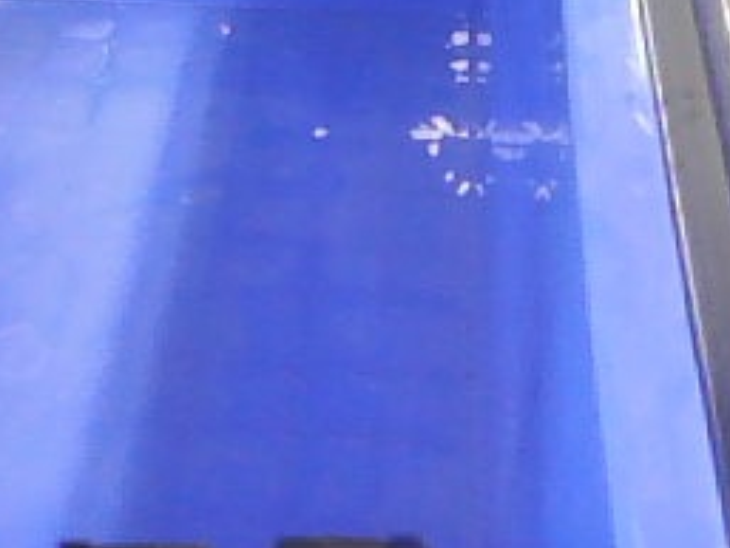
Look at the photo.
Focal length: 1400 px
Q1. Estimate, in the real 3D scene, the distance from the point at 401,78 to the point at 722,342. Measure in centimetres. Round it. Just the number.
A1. 18

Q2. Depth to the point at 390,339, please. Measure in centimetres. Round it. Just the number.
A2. 49

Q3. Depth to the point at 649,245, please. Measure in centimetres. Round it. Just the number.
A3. 28

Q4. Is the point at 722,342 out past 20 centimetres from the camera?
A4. yes

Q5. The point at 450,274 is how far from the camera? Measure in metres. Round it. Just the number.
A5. 0.51

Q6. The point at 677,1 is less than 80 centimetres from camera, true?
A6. yes

